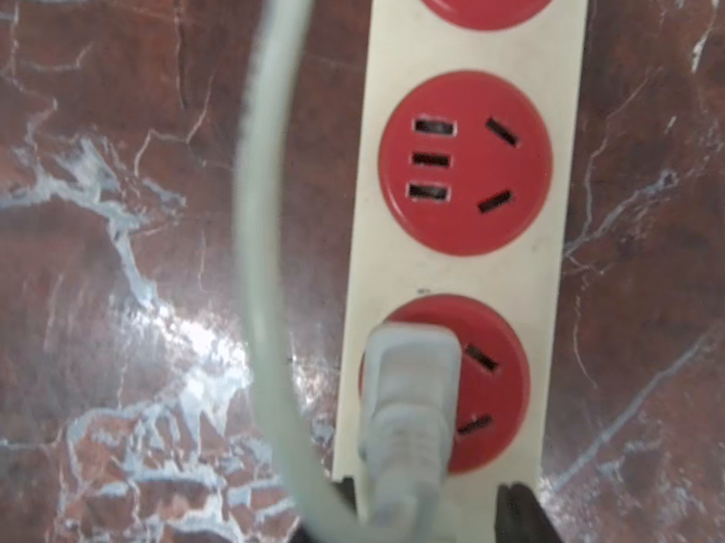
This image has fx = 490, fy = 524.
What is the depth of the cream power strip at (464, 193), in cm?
10.5
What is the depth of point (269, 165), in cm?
13.3
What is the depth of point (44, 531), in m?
0.137
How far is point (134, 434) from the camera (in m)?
0.136
